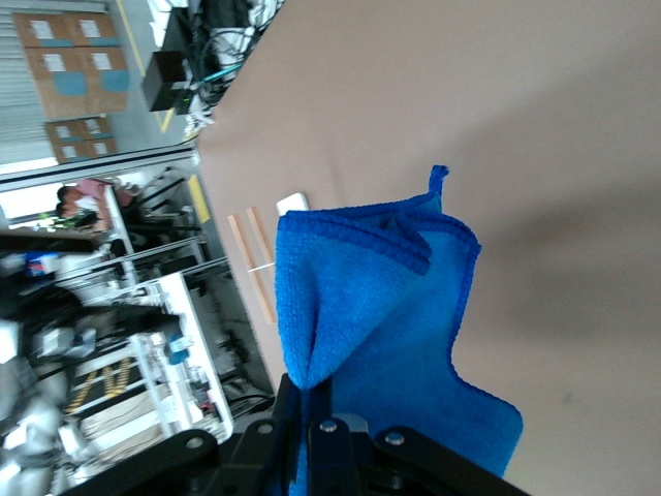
From the look of it, the towel located at (382, 311) is 14.3 cm from the camera.
The camera is separated from pixel (559, 367) by 47.1 cm.
The camera is separated from pixel (565, 233) by 42.4 cm.
